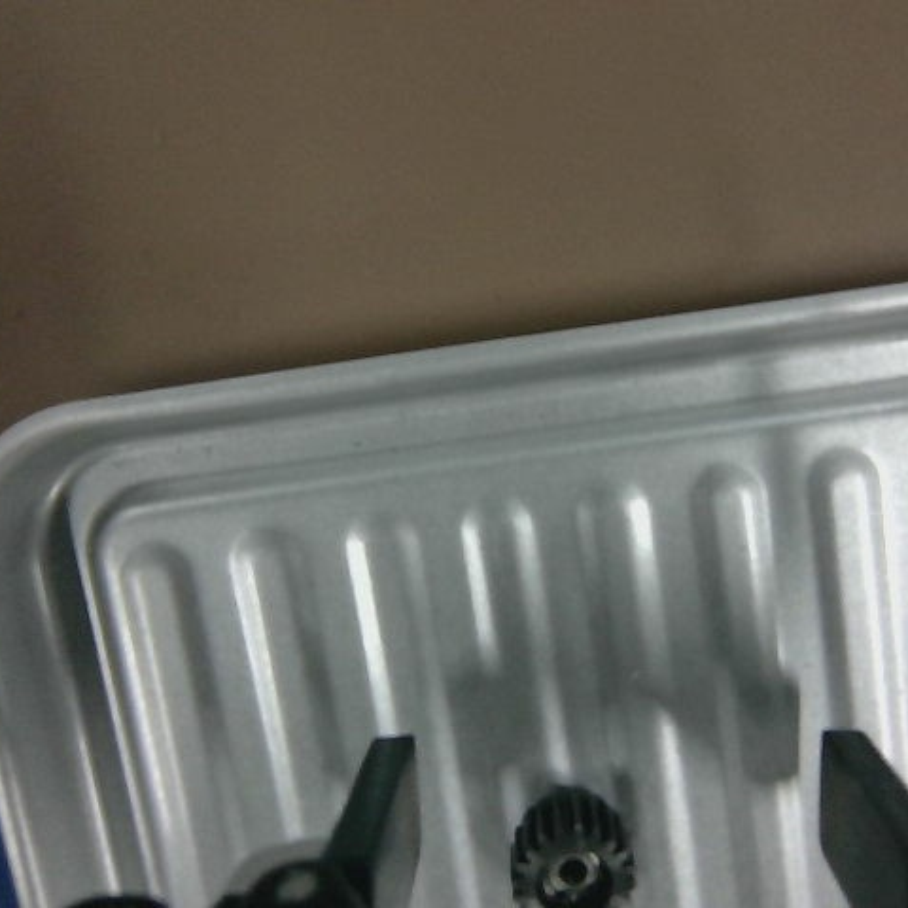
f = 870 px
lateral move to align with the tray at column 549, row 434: 1.2 cm to the left
